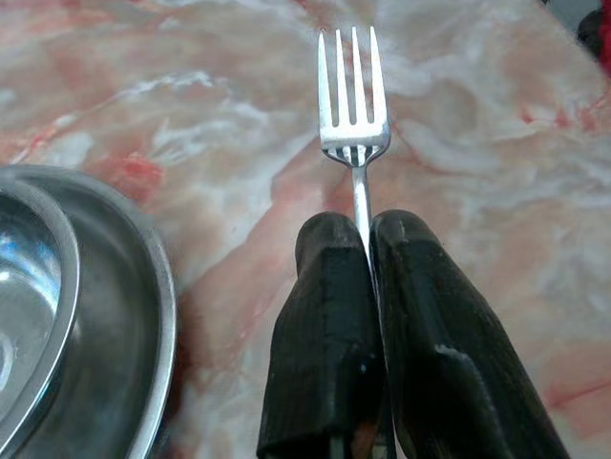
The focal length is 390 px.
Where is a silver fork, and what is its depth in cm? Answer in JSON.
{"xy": [350, 143], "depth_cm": 12.9}
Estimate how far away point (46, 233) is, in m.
0.150
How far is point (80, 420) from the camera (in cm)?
14.7
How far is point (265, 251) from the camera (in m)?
0.198
